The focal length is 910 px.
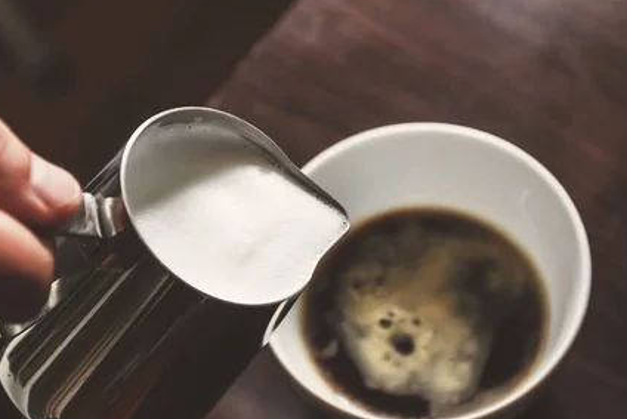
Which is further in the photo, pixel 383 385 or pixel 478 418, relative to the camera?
pixel 383 385

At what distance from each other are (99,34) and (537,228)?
2.99 feet

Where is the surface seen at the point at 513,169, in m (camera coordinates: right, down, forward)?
(0.10, -0.02, 0.47)

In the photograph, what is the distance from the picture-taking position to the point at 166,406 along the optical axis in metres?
0.37

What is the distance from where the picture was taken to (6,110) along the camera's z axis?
3.91 ft

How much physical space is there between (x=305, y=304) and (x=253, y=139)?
0.16 metres

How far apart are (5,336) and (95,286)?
0.05m

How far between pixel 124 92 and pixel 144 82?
0.03 m

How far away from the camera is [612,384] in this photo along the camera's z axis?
1.51ft

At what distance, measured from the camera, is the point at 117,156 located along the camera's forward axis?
1.09 feet

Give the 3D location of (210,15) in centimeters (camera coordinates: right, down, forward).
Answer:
(-14, -26, 124)

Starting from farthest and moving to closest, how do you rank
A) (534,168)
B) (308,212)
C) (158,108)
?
1. (158,108)
2. (534,168)
3. (308,212)

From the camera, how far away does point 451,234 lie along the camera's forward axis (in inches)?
20.2

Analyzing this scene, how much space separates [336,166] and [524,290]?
4.8 inches

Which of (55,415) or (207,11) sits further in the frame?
(207,11)

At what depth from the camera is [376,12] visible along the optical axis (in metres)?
0.61

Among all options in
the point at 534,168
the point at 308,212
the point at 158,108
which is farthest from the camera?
the point at 158,108

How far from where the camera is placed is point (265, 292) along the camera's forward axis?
12.9 inches

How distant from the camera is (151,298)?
1.05ft

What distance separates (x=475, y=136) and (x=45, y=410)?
0.82ft

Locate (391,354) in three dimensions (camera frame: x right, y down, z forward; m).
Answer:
(0.04, 0.08, 0.47)

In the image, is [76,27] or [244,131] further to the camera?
[76,27]

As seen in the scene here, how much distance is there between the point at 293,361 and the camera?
44 cm
